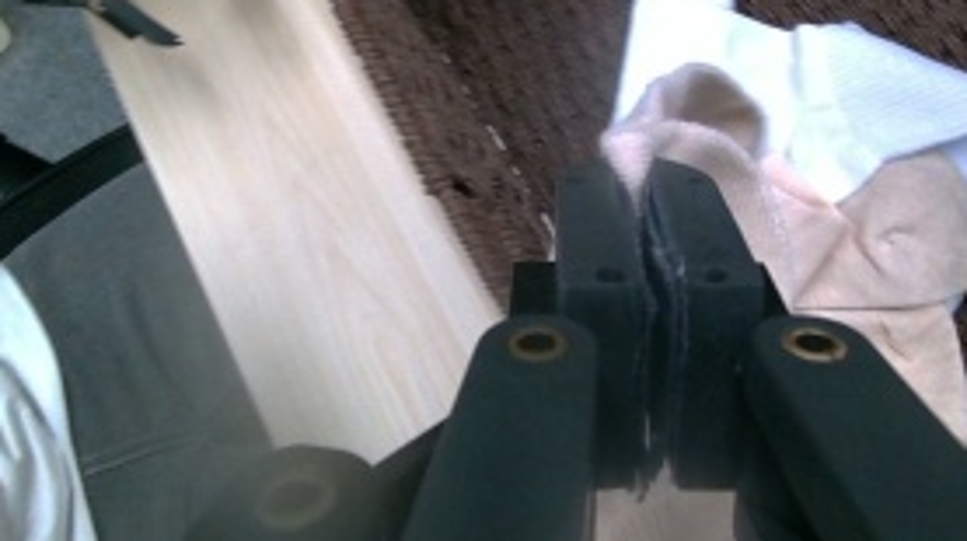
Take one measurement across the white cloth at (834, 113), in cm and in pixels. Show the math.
Real span: about 6.9 cm
Edges: (810, 181), (864, 33)
Span in the image = sqrt((864 - 810)^2 + (181 - 33)^2) = 158 px
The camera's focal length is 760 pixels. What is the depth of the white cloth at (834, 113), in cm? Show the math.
Distance = focal length * real span / span in the image = 760 * 6.9 / 158 = 33.2 cm
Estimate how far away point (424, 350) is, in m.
0.368
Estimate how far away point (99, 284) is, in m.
0.489
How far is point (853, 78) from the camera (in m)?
0.330
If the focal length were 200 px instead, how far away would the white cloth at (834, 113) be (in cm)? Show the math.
Distance = focal length * real span / span in the image = 200 * 6.9 / 158 = 8.7 cm
